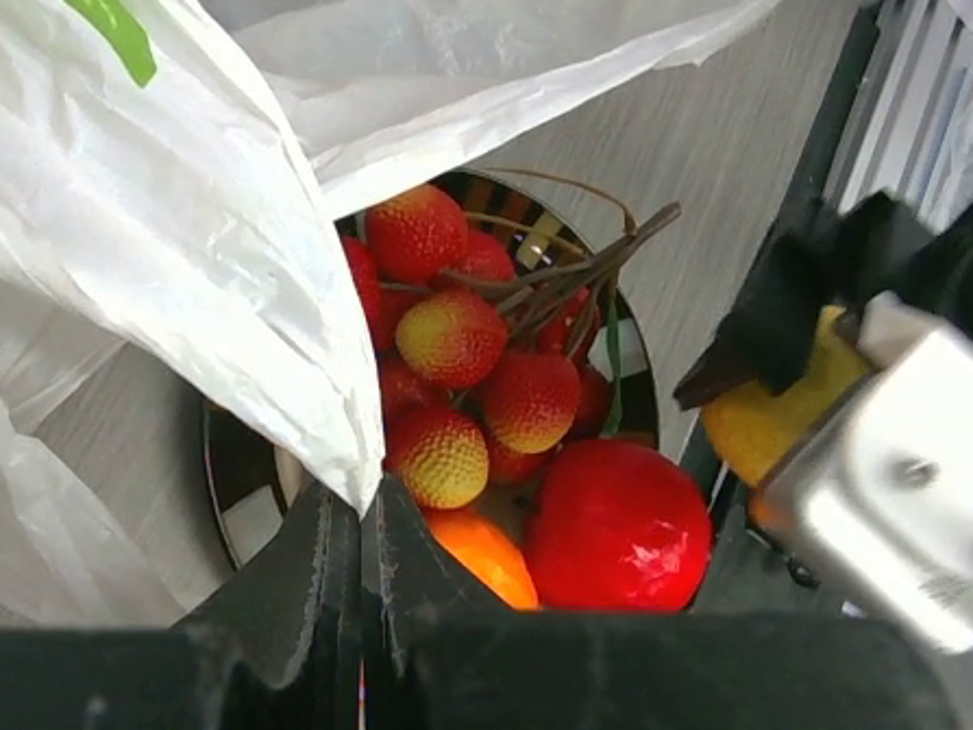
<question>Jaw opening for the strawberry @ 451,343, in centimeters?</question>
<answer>I'd say 3.8 centimeters.</answer>
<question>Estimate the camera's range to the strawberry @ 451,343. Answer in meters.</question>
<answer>0.305 meters, roughly.</answer>
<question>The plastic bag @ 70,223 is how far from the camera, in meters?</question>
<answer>The depth is 0.114 meters.</answer>
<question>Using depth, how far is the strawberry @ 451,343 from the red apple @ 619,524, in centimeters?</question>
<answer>That's roughly 9.5 centimeters.</answer>
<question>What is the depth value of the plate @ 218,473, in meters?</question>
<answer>Looks like 0.313 meters.</answer>
